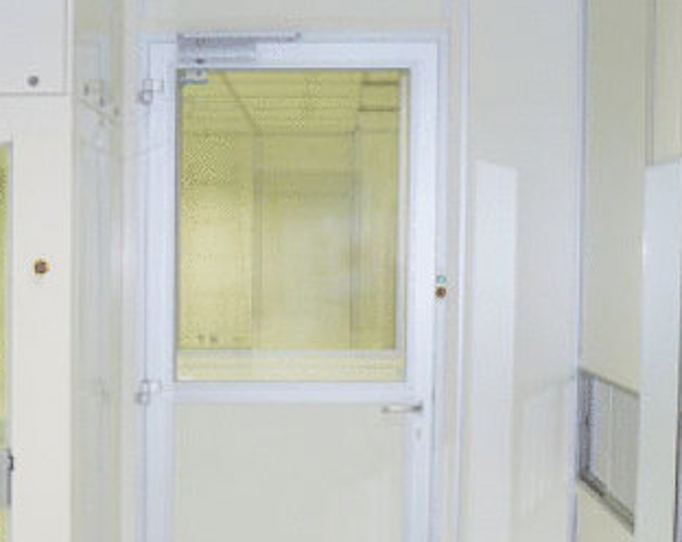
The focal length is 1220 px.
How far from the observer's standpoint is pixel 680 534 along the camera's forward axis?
3071 millimetres

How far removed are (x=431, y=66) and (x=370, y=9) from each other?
0.31 metres

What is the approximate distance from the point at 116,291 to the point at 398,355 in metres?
1.09

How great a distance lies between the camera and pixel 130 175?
4.60 m

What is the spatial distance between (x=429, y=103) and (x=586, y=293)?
92 cm

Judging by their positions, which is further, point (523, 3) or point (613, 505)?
point (523, 3)

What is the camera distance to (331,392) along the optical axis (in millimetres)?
4597

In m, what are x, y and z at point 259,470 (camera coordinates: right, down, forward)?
(-0.31, 0.76, 4.59)

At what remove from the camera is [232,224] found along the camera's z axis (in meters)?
4.63

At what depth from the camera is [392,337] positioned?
464 cm

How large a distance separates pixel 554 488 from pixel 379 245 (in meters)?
1.14

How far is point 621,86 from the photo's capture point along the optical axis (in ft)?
13.0

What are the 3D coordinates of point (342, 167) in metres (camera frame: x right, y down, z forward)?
(0.00, -0.39, 4.64)

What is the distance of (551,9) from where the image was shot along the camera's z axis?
466 centimetres

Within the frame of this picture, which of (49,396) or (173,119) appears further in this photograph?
(173,119)

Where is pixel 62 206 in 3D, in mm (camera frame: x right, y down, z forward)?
(-834, -192, 3642)

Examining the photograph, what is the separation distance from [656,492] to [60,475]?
1741 millimetres

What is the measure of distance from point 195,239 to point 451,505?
1.41 meters

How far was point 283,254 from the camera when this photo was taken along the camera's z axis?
4646mm

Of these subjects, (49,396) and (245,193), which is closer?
(49,396)

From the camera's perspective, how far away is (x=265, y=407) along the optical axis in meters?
4.60
